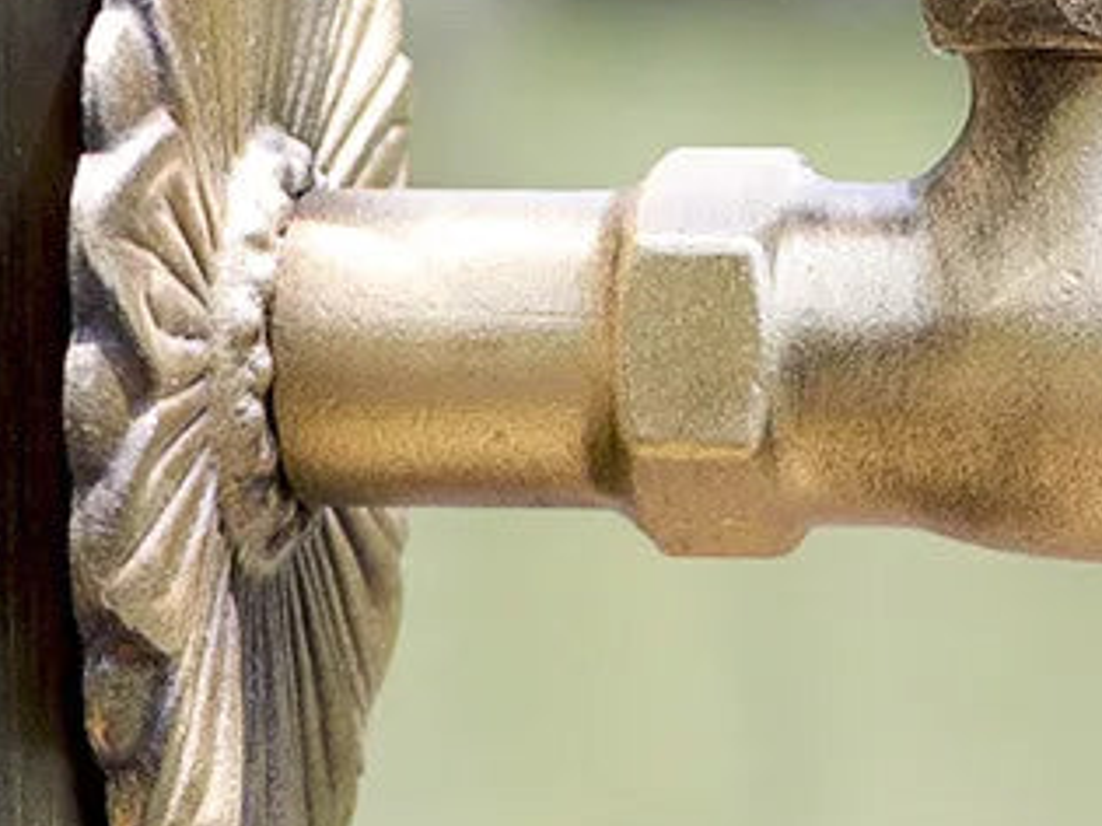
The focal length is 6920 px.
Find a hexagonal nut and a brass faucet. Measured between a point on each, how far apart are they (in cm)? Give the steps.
Hexagonal nut: pixel (704, 351), depth ≈ 50.1 cm
Brass faucet: pixel (1068, 5), depth ≈ 50.7 cm
Offset in the image plane ≈ 3.6 cm
Depth offset = 50.7 - 50.1 = 0.6 cm
Total distance = sqrt(offset in the image plane^2 + depth offset^2) = sqrt(3.6^2 + 0.6^2) = 3.6 cm
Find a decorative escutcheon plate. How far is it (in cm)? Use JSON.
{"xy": [183, 341], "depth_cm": 48.2}
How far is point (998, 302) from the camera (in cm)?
50.4
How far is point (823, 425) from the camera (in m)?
0.503
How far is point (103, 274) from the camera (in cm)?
47.3
